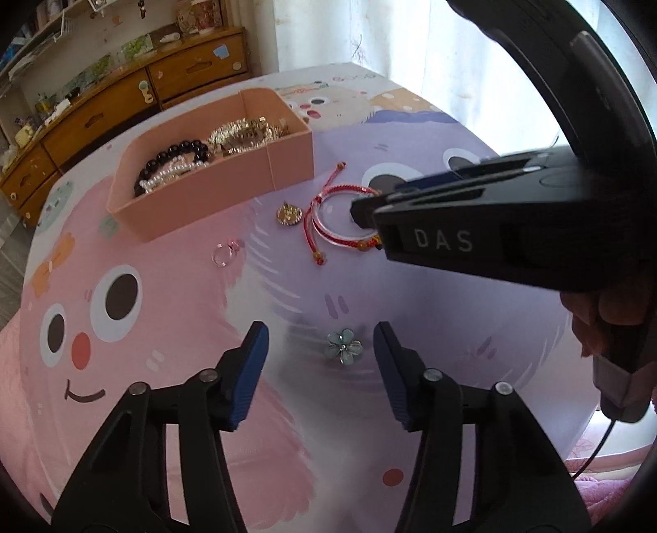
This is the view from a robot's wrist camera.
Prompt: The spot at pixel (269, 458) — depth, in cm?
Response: 10.7

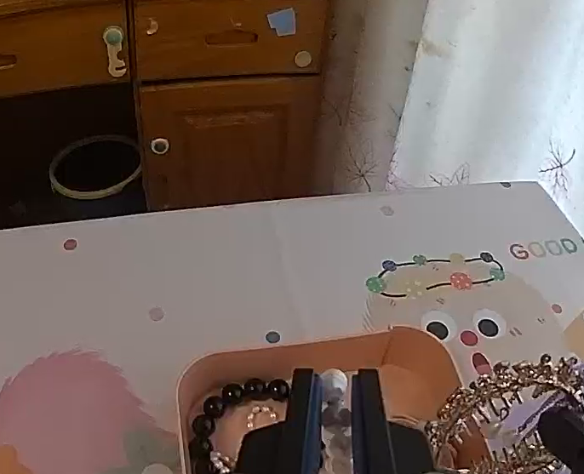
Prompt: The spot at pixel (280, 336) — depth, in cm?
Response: 38.7

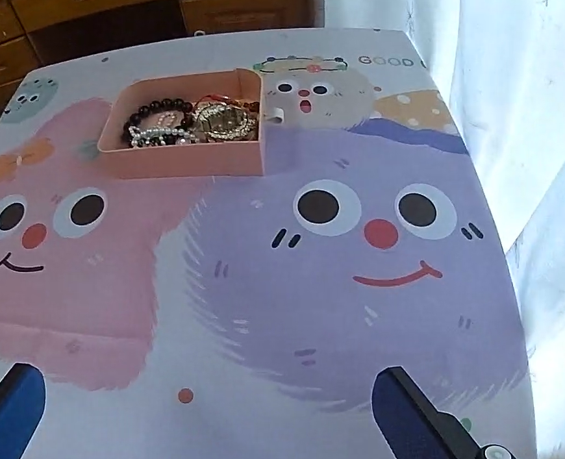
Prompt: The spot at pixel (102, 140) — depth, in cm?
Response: 39.9

